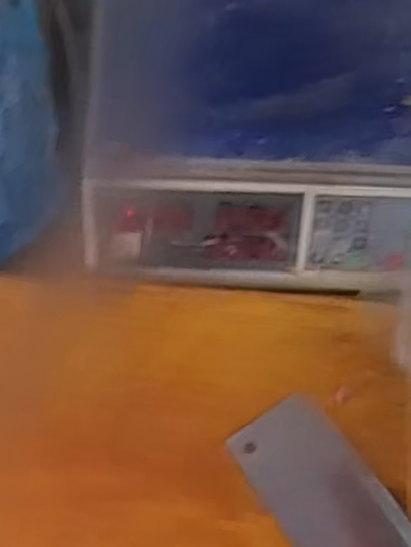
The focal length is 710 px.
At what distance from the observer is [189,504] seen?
0.598 metres

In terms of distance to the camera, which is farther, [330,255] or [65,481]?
[330,255]

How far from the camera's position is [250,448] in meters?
0.613

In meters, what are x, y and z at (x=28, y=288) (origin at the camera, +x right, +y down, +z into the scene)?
(-0.164, 0.014, 0.654)

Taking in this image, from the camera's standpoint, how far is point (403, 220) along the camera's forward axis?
657mm

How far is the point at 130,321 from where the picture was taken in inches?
25.32

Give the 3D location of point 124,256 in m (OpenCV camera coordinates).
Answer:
(-0.075, -0.015, 0.660)

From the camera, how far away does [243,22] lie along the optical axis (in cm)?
66.1

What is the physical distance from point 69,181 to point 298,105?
0.706ft

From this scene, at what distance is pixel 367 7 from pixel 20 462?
515mm

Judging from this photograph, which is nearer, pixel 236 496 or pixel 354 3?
pixel 236 496

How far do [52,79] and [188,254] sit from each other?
196 mm

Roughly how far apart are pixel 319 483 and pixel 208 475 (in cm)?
9.5

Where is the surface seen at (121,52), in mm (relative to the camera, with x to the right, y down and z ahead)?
(-76, -198, 652)

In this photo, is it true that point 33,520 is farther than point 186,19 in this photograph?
No

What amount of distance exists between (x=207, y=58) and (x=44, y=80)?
5.71 inches

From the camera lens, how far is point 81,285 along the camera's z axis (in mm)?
656

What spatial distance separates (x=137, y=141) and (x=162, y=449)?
271 millimetres

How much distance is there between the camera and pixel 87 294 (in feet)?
2.140

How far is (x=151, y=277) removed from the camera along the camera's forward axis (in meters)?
0.668

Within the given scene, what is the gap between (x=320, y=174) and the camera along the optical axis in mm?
632
